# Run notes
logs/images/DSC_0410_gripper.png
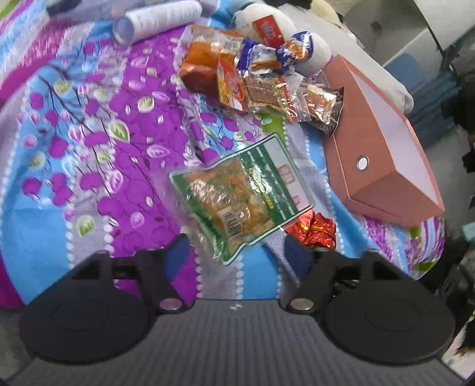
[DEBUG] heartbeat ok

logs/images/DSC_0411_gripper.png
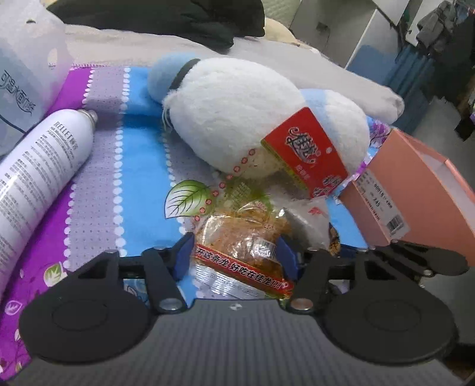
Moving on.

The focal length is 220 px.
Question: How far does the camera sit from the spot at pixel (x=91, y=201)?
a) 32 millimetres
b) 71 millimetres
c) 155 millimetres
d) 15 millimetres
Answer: c) 155 millimetres

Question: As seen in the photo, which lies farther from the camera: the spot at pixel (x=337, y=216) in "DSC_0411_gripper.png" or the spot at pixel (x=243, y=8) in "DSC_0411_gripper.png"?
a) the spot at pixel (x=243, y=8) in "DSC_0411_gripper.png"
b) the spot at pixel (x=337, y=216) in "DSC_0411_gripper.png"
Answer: a) the spot at pixel (x=243, y=8) in "DSC_0411_gripper.png"

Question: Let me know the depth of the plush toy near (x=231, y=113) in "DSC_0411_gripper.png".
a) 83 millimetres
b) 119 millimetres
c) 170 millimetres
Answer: c) 170 millimetres

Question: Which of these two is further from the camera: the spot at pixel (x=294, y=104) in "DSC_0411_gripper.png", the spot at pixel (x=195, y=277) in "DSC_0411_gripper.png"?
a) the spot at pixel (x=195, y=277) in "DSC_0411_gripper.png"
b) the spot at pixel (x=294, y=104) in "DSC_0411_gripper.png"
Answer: b) the spot at pixel (x=294, y=104) in "DSC_0411_gripper.png"

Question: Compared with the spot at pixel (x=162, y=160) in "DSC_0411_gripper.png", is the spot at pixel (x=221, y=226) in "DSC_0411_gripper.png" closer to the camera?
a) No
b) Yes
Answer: b) Yes

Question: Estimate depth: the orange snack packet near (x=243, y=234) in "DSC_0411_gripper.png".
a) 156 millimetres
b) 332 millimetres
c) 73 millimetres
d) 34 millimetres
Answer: a) 156 millimetres

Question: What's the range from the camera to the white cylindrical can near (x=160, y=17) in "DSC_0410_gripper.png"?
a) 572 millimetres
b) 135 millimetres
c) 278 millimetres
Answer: c) 278 millimetres

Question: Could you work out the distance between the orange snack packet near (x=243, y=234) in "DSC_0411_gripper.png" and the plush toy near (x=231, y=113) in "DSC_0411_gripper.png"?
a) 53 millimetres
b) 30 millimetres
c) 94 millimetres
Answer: c) 94 millimetres

